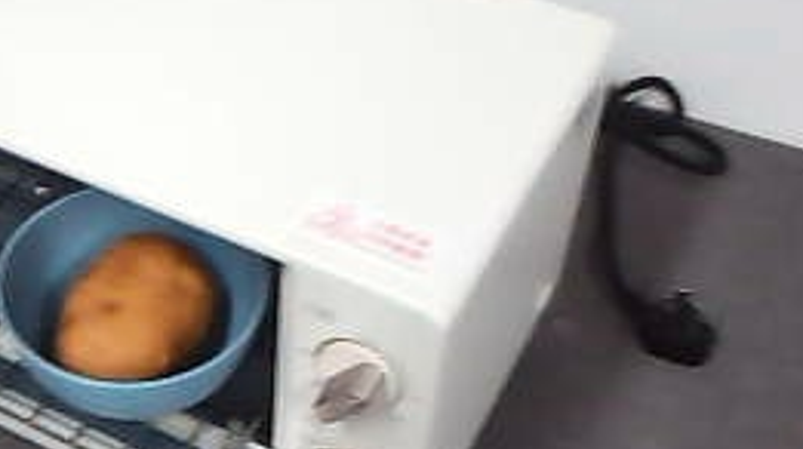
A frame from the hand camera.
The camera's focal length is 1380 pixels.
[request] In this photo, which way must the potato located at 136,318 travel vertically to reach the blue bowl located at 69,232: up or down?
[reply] up
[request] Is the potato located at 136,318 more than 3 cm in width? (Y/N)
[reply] Y
